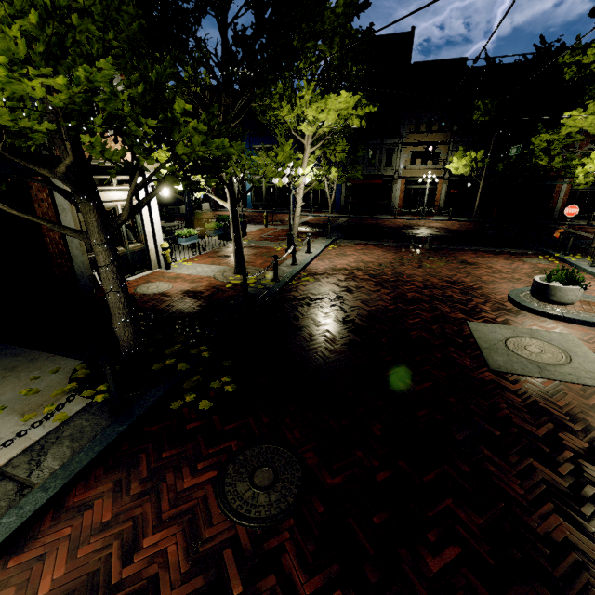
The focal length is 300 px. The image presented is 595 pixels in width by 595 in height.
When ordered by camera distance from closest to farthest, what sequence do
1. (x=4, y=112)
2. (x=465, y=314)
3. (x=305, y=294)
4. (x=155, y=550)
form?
(x=4, y=112)
(x=155, y=550)
(x=465, y=314)
(x=305, y=294)

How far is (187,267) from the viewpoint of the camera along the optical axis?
1089 centimetres

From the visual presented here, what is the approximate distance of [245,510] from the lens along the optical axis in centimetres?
300

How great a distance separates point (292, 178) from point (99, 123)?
389 inches

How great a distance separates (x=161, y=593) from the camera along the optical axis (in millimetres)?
2404

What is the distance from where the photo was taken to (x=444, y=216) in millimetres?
26578

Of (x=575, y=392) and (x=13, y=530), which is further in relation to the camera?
(x=575, y=392)

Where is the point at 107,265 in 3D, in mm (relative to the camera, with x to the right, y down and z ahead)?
(-2768, -467, 4332)

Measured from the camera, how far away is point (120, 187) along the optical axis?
9.02 meters

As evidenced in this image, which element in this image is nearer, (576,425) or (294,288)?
(576,425)

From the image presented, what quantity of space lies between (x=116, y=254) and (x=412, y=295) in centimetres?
740

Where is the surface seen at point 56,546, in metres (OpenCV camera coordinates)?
(-2.20, 2.27, 2.72)

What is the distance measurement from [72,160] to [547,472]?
6362 mm

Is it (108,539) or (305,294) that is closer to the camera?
(108,539)

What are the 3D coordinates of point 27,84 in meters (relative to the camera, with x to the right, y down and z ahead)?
(-1.90, -1.50, 2.10)

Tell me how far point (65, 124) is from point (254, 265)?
8574mm

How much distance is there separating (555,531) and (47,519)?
194 inches

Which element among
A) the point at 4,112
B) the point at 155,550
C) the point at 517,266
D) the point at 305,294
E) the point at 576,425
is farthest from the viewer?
the point at 517,266

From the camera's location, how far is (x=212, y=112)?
4.55 metres

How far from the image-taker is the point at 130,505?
3061 millimetres

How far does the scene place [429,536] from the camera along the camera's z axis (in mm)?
2787

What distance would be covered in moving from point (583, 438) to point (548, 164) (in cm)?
1276

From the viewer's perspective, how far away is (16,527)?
8.93 ft
